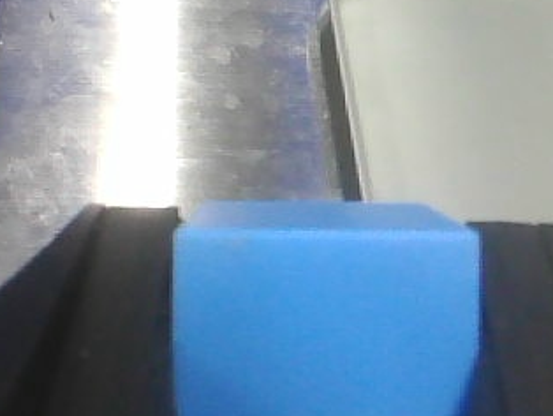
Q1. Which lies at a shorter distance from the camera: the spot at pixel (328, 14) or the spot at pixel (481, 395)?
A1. The spot at pixel (481, 395).

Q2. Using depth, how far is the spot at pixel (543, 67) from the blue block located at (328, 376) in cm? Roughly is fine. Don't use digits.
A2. Thirty-one centimetres.

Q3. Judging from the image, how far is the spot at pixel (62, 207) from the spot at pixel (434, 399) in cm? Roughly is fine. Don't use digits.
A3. Twenty-three centimetres.

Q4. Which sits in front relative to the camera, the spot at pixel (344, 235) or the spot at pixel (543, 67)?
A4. The spot at pixel (344, 235).

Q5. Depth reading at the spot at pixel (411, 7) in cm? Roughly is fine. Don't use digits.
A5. Thirty-eight centimetres.

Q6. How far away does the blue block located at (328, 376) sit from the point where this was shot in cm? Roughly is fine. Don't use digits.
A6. Ten centimetres.

